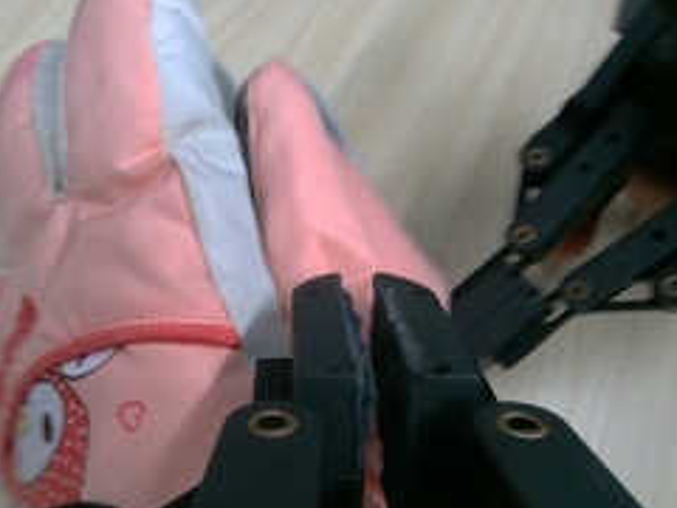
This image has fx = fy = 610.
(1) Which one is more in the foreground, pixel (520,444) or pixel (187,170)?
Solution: Pixel (520,444).
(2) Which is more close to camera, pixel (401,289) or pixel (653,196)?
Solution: Pixel (401,289).
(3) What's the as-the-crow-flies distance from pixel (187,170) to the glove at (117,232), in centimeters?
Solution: 1.7 centimeters.
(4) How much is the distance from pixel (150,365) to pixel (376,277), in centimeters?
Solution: 4.2 centimeters.
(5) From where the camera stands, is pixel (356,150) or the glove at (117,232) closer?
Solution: The glove at (117,232).
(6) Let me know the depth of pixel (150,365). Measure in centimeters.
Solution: 10.1 centimeters.
